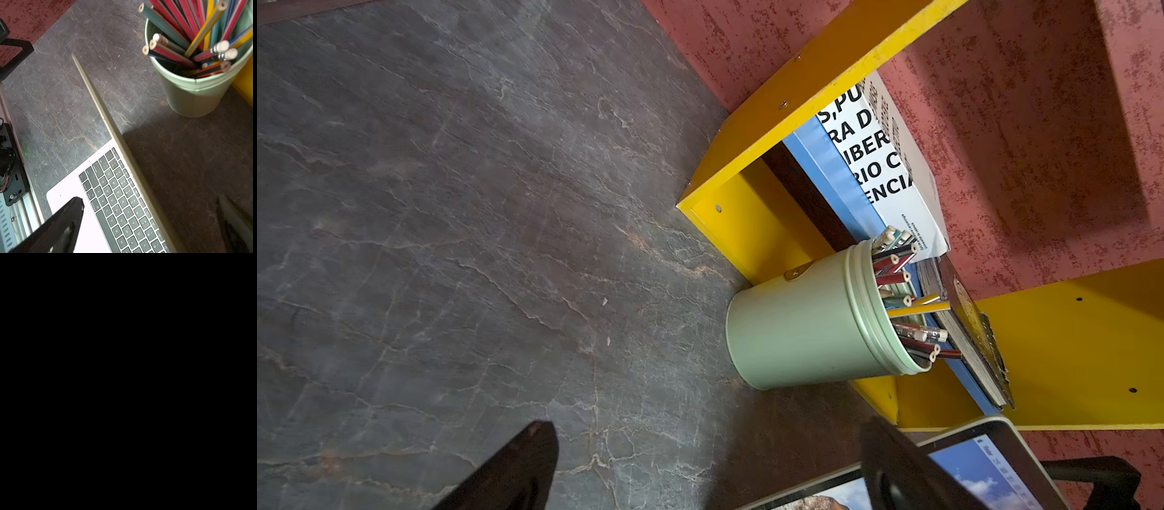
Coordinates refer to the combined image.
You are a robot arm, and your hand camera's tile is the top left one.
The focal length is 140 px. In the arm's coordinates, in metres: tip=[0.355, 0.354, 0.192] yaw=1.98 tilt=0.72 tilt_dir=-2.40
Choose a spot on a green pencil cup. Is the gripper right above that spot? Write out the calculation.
Green pencil cup: at (194, 96)
Going straight down, the gripper lands at: (174, 173)
Error right in the image: about 0.037 m
Error up in the image: about 0.090 m
Image right, in the arm's axes = (cos(yaw), sin(yaw)) = (cos(1.98), sin(1.98)) = (-0.398, 0.917)
Image up, in the arm's axes = (-sin(yaw), cos(yaw)) = (-0.917, -0.398)
Move = error right * image right + error up * image up = 0.037 * (-0.398, 0.917) + 0.090 * (-0.917, -0.398) = (-0.097, -0.002) m
Target = tip + move = (0.355, 0.354) + (-0.097, -0.002) = (0.258, 0.352) m
Distance to move = sqrt((-0.097)^2 + (-0.002)^2) = 0.097 m
Lined up (within 0.02 m)? 0.097 >= 0.02, so no
